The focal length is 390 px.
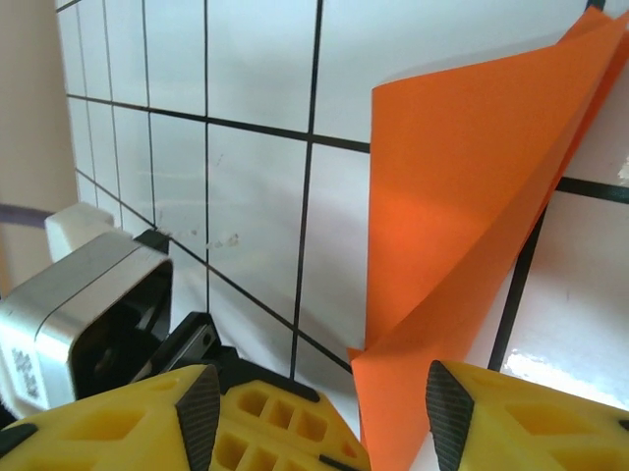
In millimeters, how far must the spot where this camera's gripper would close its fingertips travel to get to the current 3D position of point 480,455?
38

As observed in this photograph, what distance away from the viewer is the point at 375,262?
0.515 ft

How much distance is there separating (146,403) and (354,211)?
0.365 feet

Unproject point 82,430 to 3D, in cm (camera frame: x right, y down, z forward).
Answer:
(-3.9, 3.2, 6.5)

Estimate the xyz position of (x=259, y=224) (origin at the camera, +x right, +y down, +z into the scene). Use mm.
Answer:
(-30, -9, 217)

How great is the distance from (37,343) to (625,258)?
0.15 meters

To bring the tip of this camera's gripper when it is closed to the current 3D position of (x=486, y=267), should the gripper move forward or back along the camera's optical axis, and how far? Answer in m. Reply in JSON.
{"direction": "forward", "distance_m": 0.027}

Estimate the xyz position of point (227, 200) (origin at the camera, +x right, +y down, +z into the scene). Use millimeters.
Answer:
(-53, -24, 240)

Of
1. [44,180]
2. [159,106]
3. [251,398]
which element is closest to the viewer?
[251,398]

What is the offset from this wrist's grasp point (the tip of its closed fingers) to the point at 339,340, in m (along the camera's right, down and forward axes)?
(0.010, 0.013, 0.089)

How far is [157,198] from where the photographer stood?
32.8cm

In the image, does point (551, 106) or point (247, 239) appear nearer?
point (551, 106)

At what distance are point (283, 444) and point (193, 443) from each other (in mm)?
62

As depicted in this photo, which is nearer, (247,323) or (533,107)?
(533,107)

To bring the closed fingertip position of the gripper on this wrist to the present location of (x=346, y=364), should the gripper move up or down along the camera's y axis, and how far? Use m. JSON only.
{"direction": "down", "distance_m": 0.024}

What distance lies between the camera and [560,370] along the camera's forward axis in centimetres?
11.1

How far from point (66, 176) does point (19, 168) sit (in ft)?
0.19

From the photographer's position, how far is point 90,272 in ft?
0.35

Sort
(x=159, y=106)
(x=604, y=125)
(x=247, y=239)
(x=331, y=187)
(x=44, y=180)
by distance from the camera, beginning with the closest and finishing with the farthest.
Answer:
(x=604, y=125)
(x=331, y=187)
(x=247, y=239)
(x=159, y=106)
(x=44, y=180)

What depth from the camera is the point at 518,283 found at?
116 mm

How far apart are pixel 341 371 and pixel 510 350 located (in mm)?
85

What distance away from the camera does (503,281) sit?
0.391 ft

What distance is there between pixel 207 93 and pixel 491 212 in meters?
0.19

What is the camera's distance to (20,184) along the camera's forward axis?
0.55 m

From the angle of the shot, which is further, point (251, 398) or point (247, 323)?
point (247, 323)

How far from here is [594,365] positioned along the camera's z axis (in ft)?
0.34

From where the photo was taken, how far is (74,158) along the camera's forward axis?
55.1 cm
